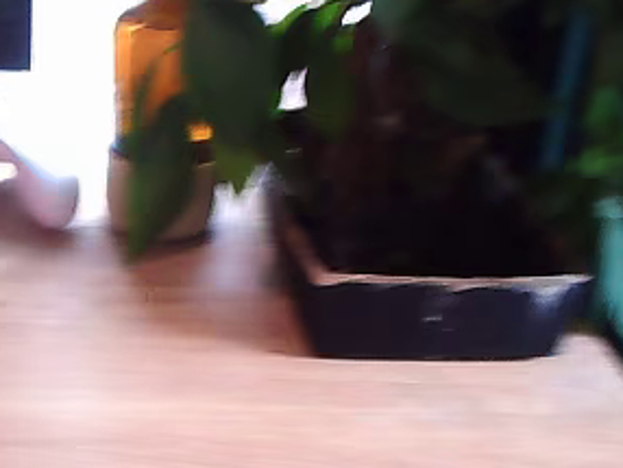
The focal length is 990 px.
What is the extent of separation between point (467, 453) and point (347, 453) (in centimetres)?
4.7

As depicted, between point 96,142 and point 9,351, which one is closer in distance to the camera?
point 9,351

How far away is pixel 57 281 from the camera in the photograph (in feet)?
1.524

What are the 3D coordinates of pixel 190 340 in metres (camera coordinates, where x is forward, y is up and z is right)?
(0.430, -0.047, -0.053)

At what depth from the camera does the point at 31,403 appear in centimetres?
37.2

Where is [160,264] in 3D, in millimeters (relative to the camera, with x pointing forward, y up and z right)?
(493, -15, -76)

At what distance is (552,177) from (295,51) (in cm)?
16.5

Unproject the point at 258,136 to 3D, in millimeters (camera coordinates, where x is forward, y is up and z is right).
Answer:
(436, 43, -23)

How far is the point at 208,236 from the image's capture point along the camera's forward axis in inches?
20.81

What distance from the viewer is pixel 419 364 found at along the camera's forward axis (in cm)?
43.3

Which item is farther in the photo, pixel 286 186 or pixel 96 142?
pixel 96 142

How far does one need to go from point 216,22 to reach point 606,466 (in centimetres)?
22.9

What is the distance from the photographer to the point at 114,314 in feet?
1.451

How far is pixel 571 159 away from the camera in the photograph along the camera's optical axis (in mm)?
539

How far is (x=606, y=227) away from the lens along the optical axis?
1.568ft

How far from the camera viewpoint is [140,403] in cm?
38.0

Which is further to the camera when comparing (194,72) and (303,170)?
(303,170)

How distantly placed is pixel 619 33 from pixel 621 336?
180 millimetres

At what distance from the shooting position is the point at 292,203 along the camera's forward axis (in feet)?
1.602

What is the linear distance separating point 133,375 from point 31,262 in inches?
4.46

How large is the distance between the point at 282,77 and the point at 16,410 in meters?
0.182
